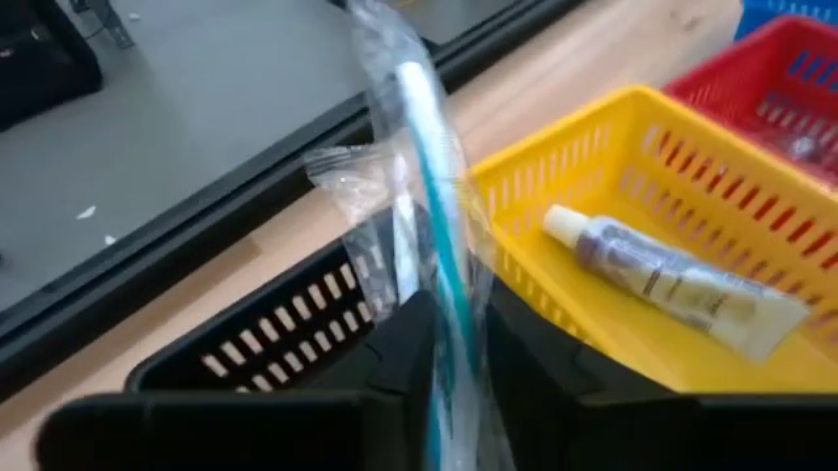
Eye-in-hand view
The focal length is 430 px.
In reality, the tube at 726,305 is 1.0in wide.
